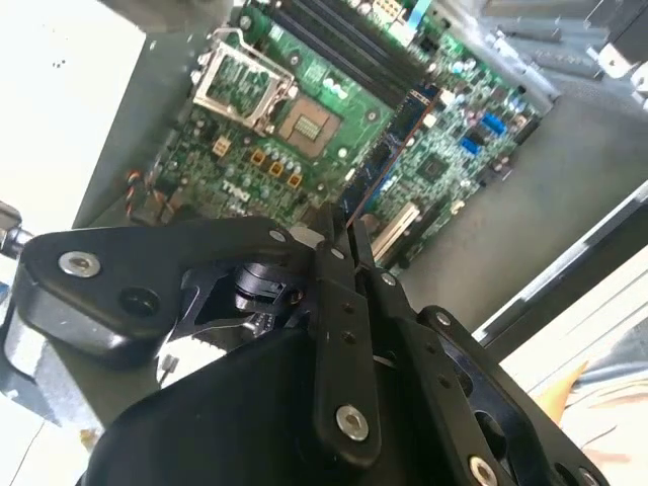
Tell me whether the spot at pixel [238, 57] is closer to the camera than the spot at pixel [429, 163]. Write 1 for yes and 0 for no.
=> 1
What is the distance between the camera and the spot at pixel [384, 258]? Answer in inches. Leave out the unit.
=> 15.4
Please estimate how far the spot at pixel [429, 163] lies from the spot at pixel [238, 57]. Answer in inches. Leave out the unit.
=> 7.0
How far does the camera sit from the spot at pixel [606, 130]? Answer in inches. Leave out the unit.
=> 10.6
I need to know: is the spot at pixel [197, 111] nearer the camera than the spot at pixel [433, 249] is? Write 1 for yes and 0 for no.
=> 1
At what distance from the camera does the spot at pixel [577, 400] appear? Answer in inches. Leave out the unit.
=> 32.6
